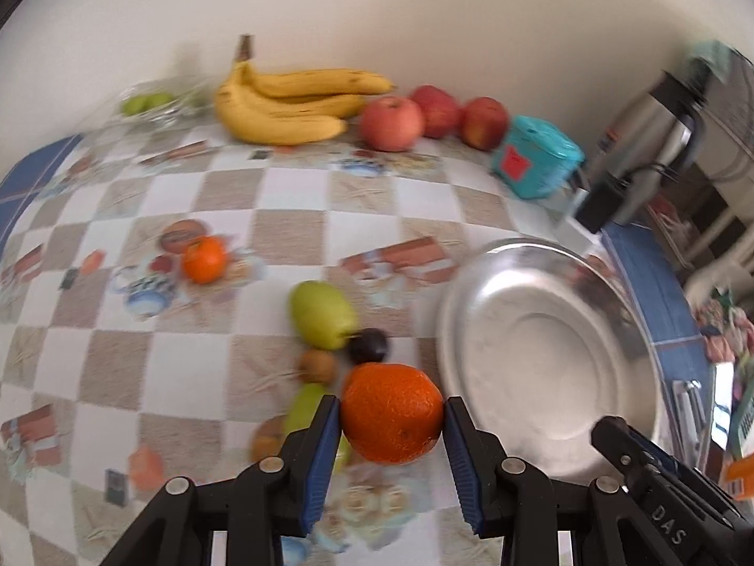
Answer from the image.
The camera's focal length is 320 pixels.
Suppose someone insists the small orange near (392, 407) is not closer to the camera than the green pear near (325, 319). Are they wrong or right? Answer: Wrong
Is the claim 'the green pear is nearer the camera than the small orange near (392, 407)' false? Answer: Yes
